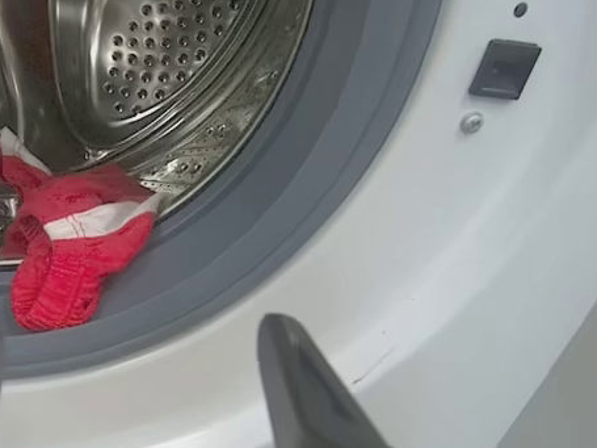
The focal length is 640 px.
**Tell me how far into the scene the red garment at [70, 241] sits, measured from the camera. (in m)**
0.302 metres

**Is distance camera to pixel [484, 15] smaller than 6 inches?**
no

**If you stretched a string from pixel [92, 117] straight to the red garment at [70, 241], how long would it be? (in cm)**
31.7 centimetres

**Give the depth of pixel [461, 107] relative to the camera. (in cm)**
28.2 centimetres

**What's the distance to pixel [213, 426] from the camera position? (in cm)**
33.4 centimetres

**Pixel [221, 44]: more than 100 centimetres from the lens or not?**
no

